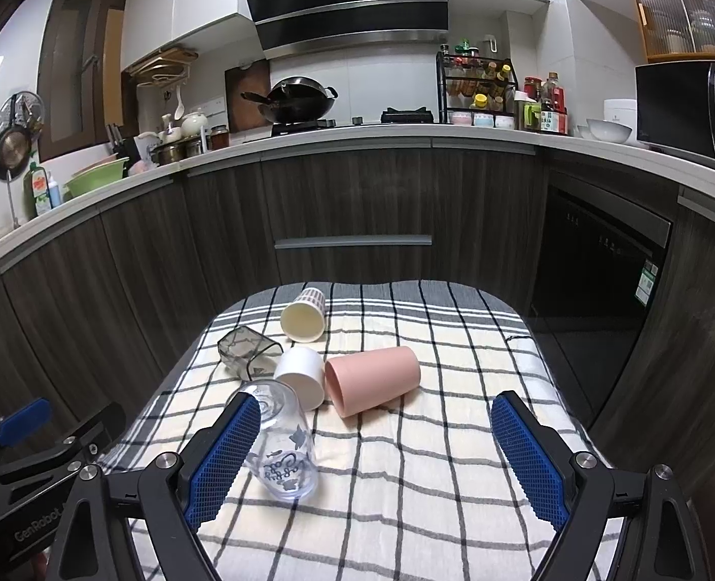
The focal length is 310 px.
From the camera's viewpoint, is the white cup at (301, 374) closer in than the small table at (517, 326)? Yes.
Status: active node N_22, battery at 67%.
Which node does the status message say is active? The active node is N_22.
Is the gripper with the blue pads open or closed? Open
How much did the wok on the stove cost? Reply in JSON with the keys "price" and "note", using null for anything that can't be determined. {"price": null, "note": "The photo doesn't show what the wok cost."}
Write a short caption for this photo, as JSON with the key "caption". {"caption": "An open gripper faces several cups lying on a checked tablecloth in a kitchen"}
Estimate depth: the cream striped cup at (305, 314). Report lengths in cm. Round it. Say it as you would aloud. Fifty centimetres.
